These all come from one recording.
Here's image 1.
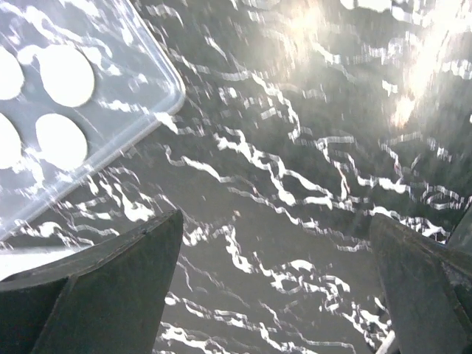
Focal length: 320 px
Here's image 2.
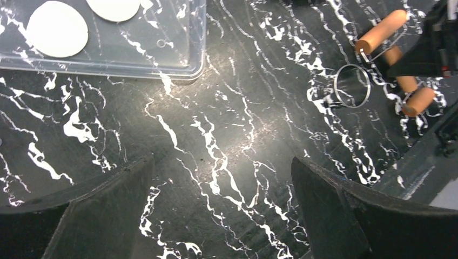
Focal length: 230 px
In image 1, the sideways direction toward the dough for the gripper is left.
